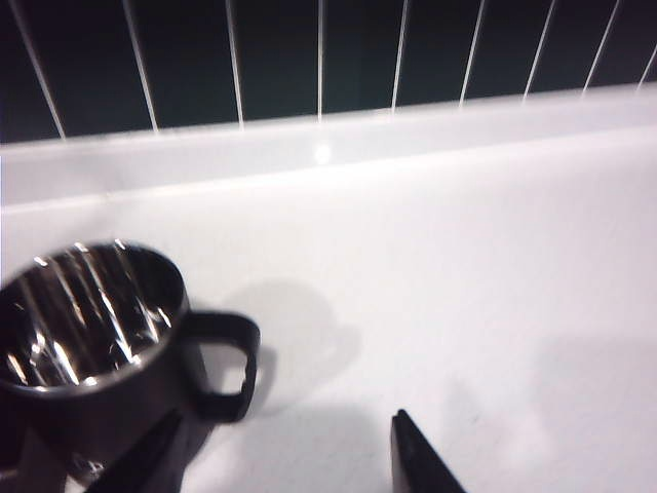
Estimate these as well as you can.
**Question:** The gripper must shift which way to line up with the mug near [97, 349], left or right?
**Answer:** Pretty sure it's left.

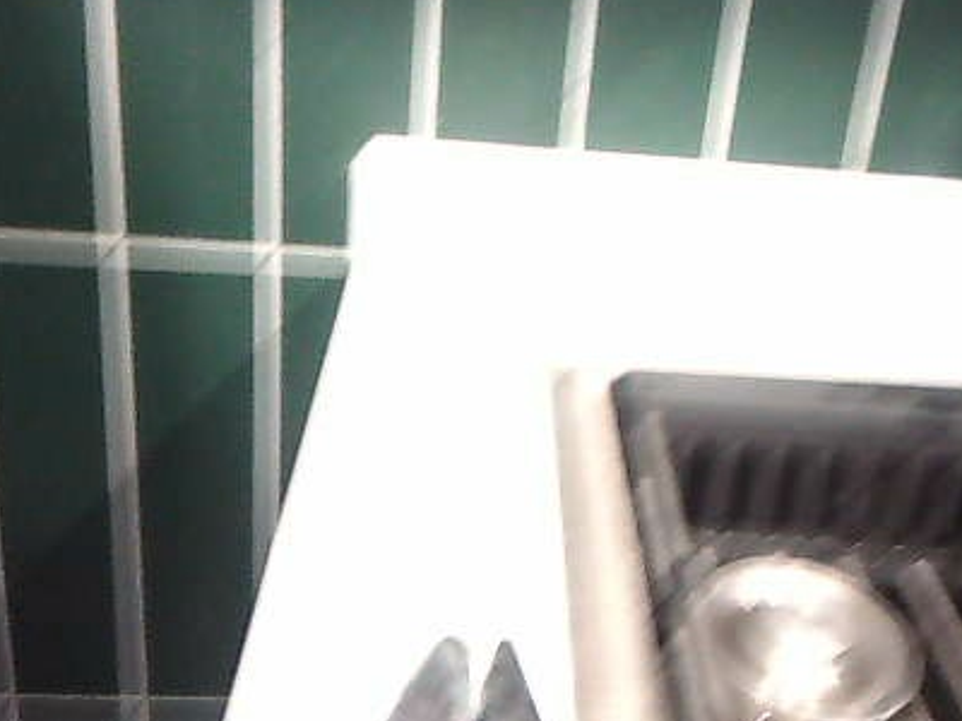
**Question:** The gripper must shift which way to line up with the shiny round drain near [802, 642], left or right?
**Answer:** Pretty sure it's right.

